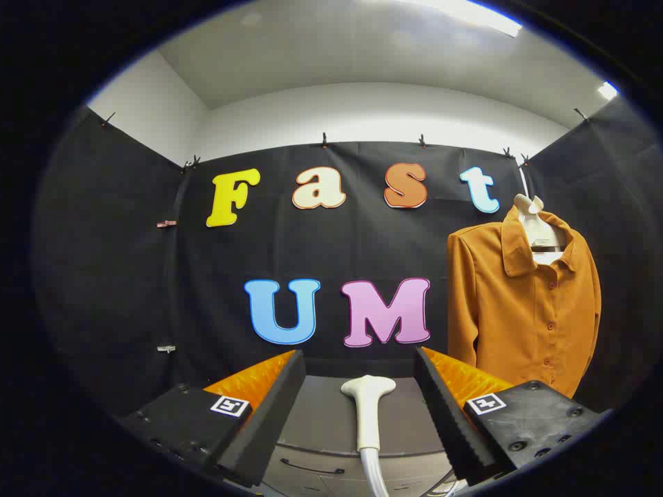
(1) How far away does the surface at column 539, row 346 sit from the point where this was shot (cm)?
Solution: It's 25.0 centimeters away.
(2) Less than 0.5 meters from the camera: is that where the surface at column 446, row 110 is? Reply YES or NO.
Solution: NO
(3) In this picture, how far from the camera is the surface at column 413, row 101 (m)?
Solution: 1.118 meters.
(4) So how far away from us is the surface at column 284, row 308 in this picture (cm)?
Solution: It's about 86.7 centimeters away.
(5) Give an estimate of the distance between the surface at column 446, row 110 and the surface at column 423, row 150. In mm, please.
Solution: Best guess: 548 millimeters.
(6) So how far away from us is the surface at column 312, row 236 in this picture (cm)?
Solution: Maybe 93.2 centimeters.
